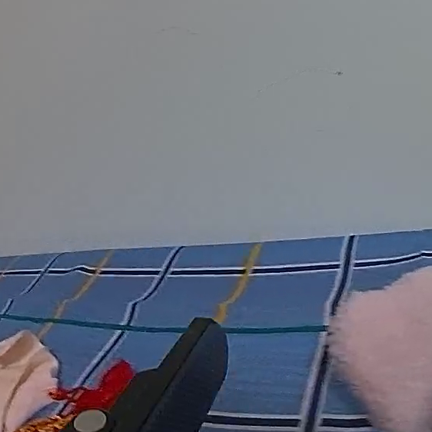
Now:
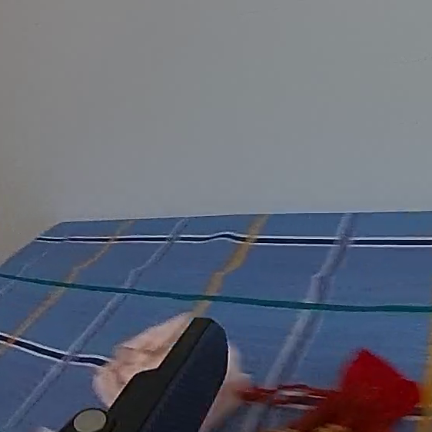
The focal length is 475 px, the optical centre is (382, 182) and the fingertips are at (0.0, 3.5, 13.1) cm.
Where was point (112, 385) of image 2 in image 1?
out of view
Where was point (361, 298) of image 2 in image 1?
[160, 321]
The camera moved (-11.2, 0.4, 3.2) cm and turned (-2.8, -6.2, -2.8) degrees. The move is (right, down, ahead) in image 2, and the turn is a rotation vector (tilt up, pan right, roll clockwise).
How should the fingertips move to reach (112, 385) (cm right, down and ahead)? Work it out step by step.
In image 1: out of view, so can't triangulate
Depth by eye ≈ 19.2 cm
Right of the camera ≈ -13.4 cm
Down from the camera ≈ 10.1 cm
Offset = (right, down, depth) - fingertips = (-13.4, 10.1, 19.2) - (0.0, 3.5, 13.1) = (-13.4, 6.6, 6.1) cm
Is that point where the fingertips would close? no
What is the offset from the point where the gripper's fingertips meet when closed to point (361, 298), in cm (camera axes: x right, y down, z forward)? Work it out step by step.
In image 1: (160, 321)
Lens distortion: too large to triangulate
Depth by eye ≈ 27.7 cm
Right of the camera = (x - centre x) * depth / focal length = (361 - 382) * 27.7 / 475 = -1.2 cm
Down from the camera = (y - centre y) * depth / focal length = (298 - 182) * 27.7 / 475 = 6.8 cm
Offset = (right, down, depth) - fingertips = (-1.2, 6.8, 27.7) - (0.0, 3.5, 13.1) = (-1.2, 3.3, 14.6) cm
Is that point where the fingertips would close? no
